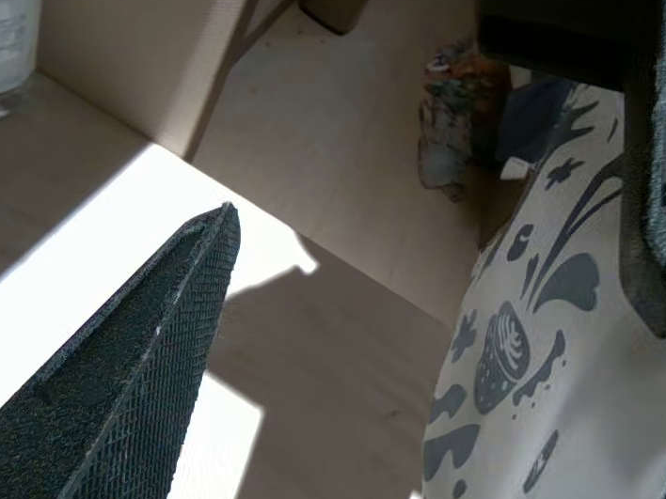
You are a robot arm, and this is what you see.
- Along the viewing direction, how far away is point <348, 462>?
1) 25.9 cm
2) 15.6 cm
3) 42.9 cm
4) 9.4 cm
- 1) 25.9 cm
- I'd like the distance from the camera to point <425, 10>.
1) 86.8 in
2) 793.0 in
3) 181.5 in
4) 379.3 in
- 1) 86.8 in
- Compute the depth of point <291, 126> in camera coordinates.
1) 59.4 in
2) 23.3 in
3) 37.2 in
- 1) 59.4 in
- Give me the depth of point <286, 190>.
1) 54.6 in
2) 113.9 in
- 1) 54.6 in
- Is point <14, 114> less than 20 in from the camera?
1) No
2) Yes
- 2) Yes
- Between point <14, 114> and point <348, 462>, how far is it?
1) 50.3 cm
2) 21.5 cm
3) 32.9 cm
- 2) 21.5 cm
